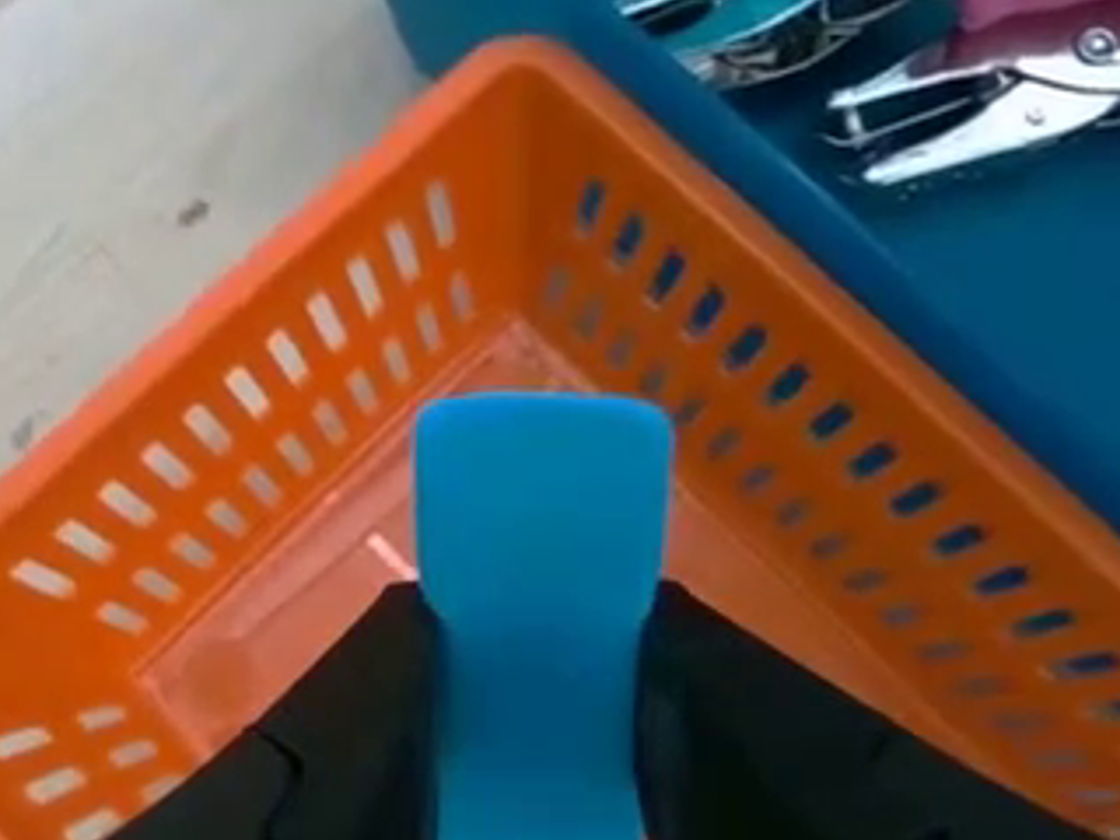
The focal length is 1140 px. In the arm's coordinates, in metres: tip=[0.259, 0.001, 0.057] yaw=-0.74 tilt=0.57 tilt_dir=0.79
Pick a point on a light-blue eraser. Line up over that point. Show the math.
Light-blue eraser: at (537, 463)
Going straight down, the gripper lands at: (523, 622)
Gap right in the picture ~ -0.001 m
Gap up in the picture ~ 0.011 m
Picture right, in the arm's axes = (cos(yaw), sin(yaw)) = (cos(-0.74), sin(-0.74)) = (0.738, -0.674)
Picture up, in the arm's axes = (-sin(yaw), cos(yaw)) = (0.674, 0.738)
Move = gap right * picture right + gap up * picture up = -0.001 * (0.738, -0.674) + 0.011 * (0.674, 0.738) = (0.007, 0.009) m
Target = tip + move = (0.259, 0.001) + (0.007, 0.009) = (0.266, 0.010) m
Length of the move = sqrt(0.007**2 + 0.009**2) = 0.011 m
Already lined up (within 0.02 m)? 0.011 < 0.02, so yes
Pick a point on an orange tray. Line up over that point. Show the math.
Orange tray: at (530, 253)
Going straight down, the gripper lands at: (523, 622)
Gap right in the picture ~ 0.008 m
Gap up in the picture ~ 0.056 m
Picture right, in the arm's axes = (cos(yaw), sin(yaw)) = (cos(-0.74), sin(-0.74)) = (0.738, -0.674)
Picture up, in the arm's axes = (-sin(yaw), cos(yaw)) = (0.674, 0.738)
Move = gap right * picture right + gap up * picture up = 0.008 * (0.738, -0.674) + 0.056 * (0.674, 0.738) = (0.044, 0.036) m
Target = tip + move = (0.259, 0.001) + (0.044, 0.036) = (0.303, 0.037) m
Length of the move = sqrt(0.044**2 + 0.036**2) = 0.057 m
Already lined up (within 0.02 m)? 0.057 >= 0.02, so no
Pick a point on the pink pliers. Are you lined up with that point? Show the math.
Pink pliers: at (1083, 50)
Going straight down, the gripper lands at: (523, 622)
Gap right in the picture ~ 0.101 m
Gap up in the picture ~ 0.095 m
Picture right, in the arm's axes = (cos(yaw), sin(yaw)) = (cos(-0.74), sin(-0.74)) = (0.738, -0.674)
Picture up, in the arm's axes = (-sin(yaw), cos(yaw)) = (0.674, 0.738)
Move = gap right * picture right + gap up * picture up = 0.101 * (0.738, -0.674) + 0.095 * (0.674, 0.738) = (0.139, 0.002) m
Target = tip + move = (0.259, 0.001) + (0.139, 0.002) = (0.398, 0.003) m
Length of the move = sqrt(0.139**2 + 0.002**2) = 0.139 m
Lined up (within 0.02 m)? 0.139 >= 0.02, so no
